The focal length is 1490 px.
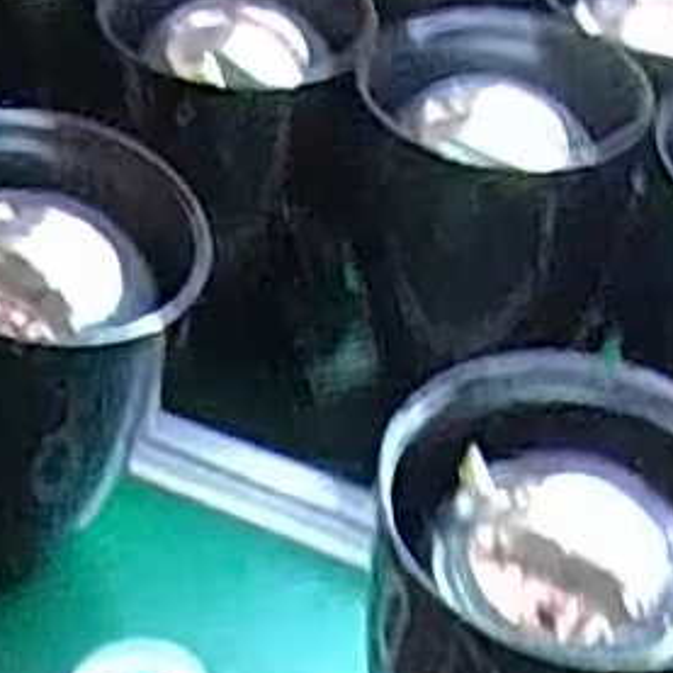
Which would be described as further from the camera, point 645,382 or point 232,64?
point 232,64

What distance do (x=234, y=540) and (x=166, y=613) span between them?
4.7 centimetres

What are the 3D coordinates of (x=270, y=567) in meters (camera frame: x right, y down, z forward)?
(-0.031, 0.108, 0.694)

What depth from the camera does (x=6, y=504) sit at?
2.029ft

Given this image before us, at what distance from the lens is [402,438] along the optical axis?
1.658ft

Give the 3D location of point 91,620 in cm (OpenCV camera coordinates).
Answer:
(-11.4, 13.2, 68.5)

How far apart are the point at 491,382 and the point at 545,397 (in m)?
0.02

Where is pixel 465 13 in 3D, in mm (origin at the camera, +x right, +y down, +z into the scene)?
(62, -155, 718)

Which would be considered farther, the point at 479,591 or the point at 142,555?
the point at 142,555

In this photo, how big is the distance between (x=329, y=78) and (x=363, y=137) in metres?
0.04

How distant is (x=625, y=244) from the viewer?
0.69 metres

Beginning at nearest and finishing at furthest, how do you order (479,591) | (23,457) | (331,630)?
(479,591) < (23,457) < (331,630)

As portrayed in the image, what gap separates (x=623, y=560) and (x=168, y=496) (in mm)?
278

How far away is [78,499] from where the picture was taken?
2.028ft

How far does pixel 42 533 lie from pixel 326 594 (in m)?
0.14

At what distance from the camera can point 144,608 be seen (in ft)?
2.25

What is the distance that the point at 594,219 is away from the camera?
0.69m

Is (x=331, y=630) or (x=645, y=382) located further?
(x=331, y=630)

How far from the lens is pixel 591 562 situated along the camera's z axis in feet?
1.63

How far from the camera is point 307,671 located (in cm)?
66.6

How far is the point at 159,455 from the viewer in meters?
0.73

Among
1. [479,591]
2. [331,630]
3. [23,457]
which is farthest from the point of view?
[331,630]

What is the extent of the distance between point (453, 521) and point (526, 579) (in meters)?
0.03
